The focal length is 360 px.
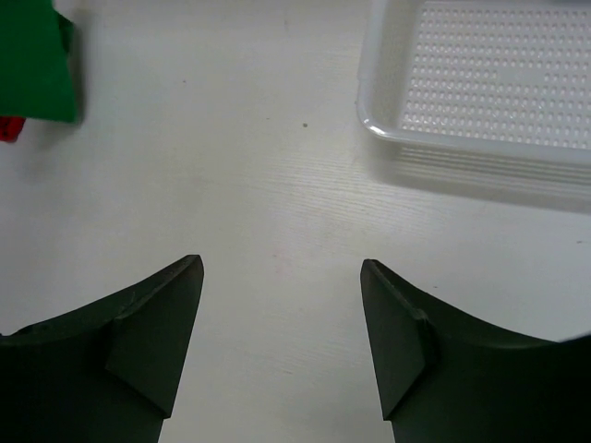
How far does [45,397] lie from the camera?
0.199ft

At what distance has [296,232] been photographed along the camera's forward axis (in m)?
0.480

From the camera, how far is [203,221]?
0.516 metres

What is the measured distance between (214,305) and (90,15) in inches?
21.60

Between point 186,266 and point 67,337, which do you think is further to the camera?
point 186,266

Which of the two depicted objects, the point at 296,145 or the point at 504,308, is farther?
the point at 296,145

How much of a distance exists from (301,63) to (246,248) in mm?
273

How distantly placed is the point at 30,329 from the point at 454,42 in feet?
1.738

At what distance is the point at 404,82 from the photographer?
0.465m

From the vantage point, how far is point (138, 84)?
57.6 cm

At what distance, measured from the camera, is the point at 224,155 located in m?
0.521

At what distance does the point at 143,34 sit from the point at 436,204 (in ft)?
1.740

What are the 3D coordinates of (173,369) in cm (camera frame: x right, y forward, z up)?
(-4.1, 12.0, -4.8)

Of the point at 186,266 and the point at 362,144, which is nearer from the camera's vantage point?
the point at 186,266

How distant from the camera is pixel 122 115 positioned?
575mm

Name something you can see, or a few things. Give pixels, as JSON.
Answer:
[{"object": "white basket", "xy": [388, 139]}]

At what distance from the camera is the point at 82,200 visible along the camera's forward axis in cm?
57.2

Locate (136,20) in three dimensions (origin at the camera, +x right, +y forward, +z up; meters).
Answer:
(-0.265, 0.593, 0.343)
